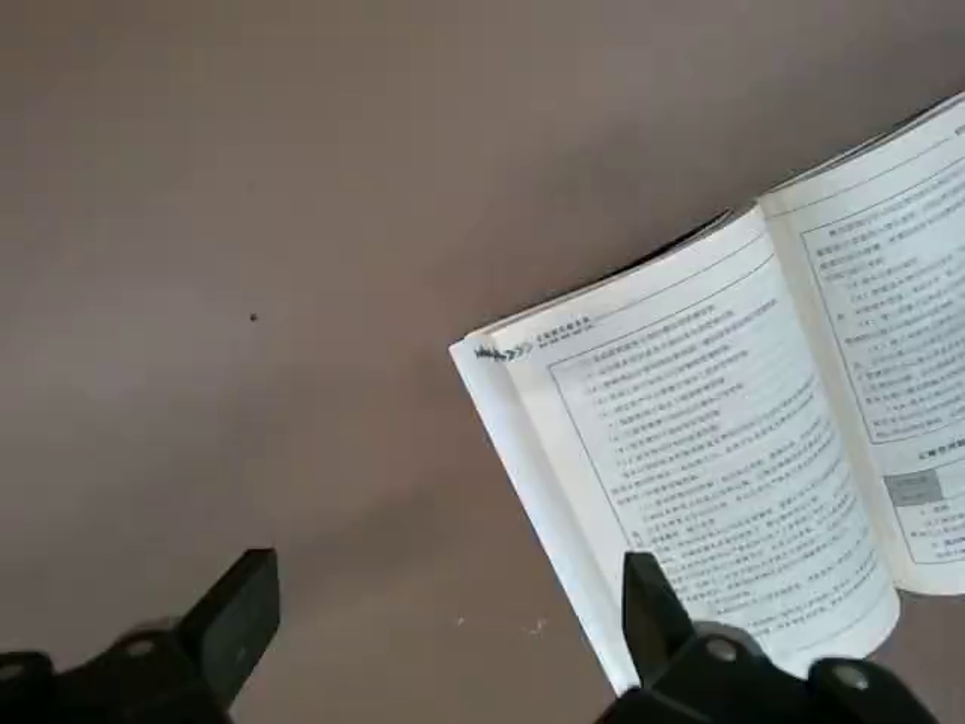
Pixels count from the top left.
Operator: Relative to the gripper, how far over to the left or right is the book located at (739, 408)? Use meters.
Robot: Probably 0.12 meters right.
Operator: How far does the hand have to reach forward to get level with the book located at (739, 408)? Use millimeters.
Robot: 116 millimeters along the approach axis.
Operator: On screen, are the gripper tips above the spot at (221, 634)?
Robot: Yes.
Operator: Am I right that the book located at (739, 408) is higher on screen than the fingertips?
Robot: Yes.
